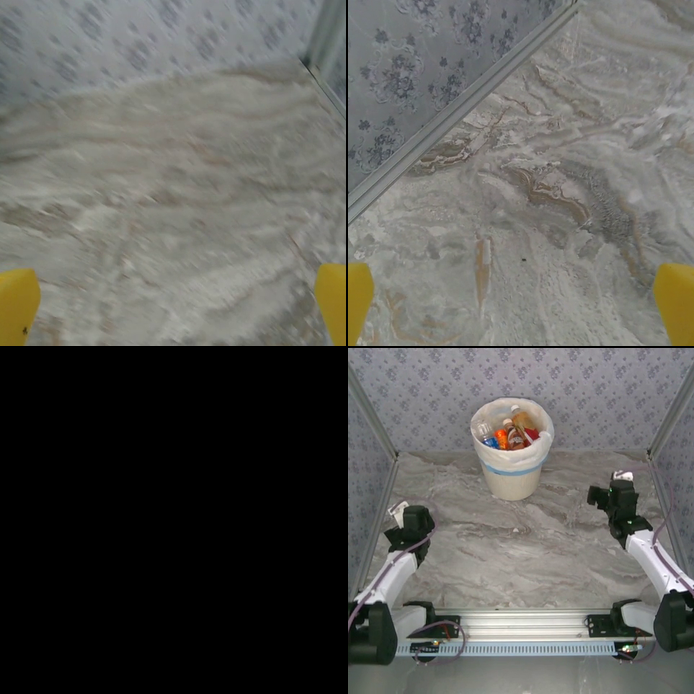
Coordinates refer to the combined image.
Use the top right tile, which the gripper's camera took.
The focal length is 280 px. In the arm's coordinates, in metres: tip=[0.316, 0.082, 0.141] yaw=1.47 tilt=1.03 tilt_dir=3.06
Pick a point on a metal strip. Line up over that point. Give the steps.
Metal strip: at (419, 144)
Spot straight below the gripper: (517, 321)
Offset right in the image: about -0.109 m
Offset up in the image: about 0.179 m
Image right, in the arm's axes = (cos(yaw), sin(yaw)) = (cos(1.47), sin(1.47)) = (0.101, 0.995)
Image up, in the arm's axes = (-sin(yaw), cos(yaw)) = (-0.995, 0.101)
Move = offset right * image right + offset up * image up = -0.109 * (0.101, 0.995) + 0.179 * (-0.995, 0.101) = (-0.189, -0.090) m
Goal = tip + move = (0.316, 0.082) + (-0.189, -0.090) = (0.127, -0.008) m
Distance to move = sqrt((-0.189)^2 + (-0.090)^2) = 0.209 m
Lined up already (within 0.02 m)? 0.209 >= 0.02, so no
